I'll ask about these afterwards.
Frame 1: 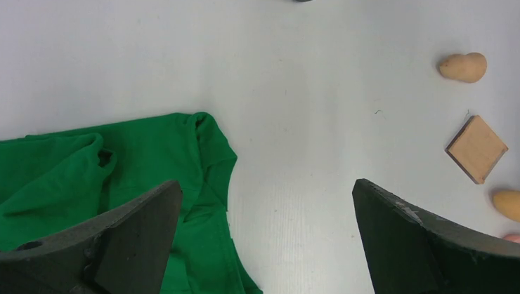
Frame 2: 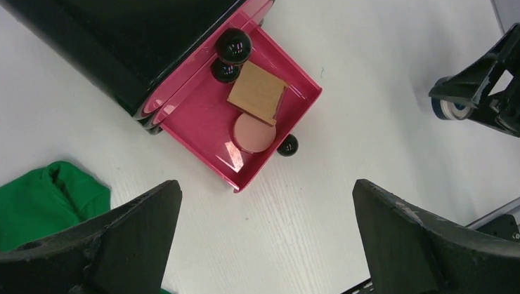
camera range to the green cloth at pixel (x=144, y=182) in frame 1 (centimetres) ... 31
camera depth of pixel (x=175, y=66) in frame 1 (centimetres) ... 34
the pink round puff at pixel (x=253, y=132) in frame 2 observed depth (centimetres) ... 38
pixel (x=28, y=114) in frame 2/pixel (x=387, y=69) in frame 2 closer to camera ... pixel (x=28, y=114) in frame 2
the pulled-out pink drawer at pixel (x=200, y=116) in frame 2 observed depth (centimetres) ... 38
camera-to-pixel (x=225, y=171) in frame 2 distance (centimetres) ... 39
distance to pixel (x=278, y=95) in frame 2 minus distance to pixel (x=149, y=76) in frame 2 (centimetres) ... 18
